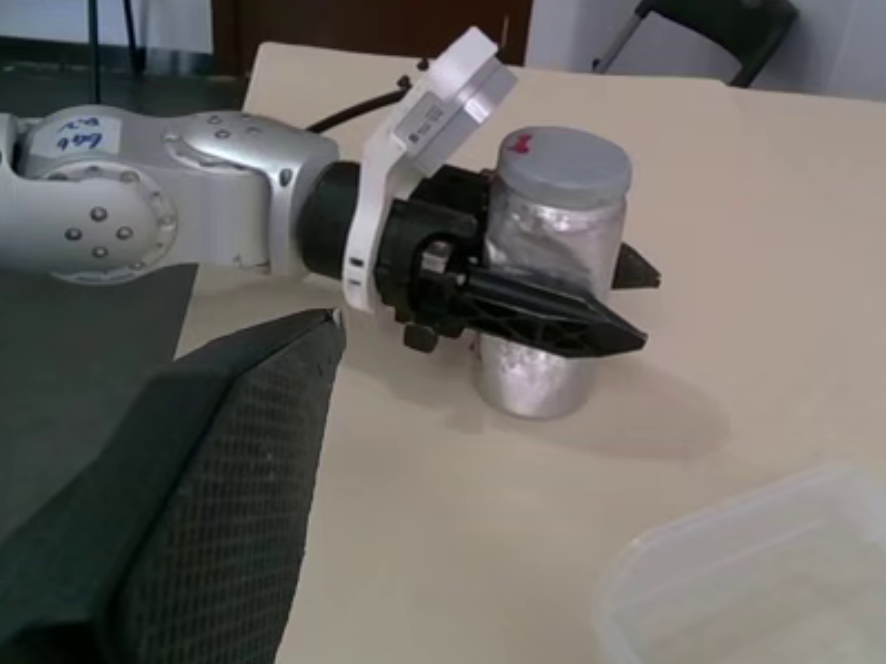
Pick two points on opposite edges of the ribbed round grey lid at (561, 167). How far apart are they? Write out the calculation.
Real span ≈ 4.9 cm
Edge pixels: (498, 162), (631, 173)
Span in pixels = √((631 - 498)² + (173 - 162)²) = 133 px
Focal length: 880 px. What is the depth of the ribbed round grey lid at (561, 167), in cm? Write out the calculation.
Distance from the camera = focal length · real span / span in pixels = 880 · 4.9 / 133 = 32.4 cm
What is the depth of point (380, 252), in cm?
33.1
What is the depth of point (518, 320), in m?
0.33
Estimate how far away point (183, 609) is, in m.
0.06
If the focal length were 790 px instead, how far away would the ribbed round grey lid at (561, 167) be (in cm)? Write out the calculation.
Distance from the camera = focal length · real span / span in pixels = 790 · 4.9 / 133 = 29.1 cm
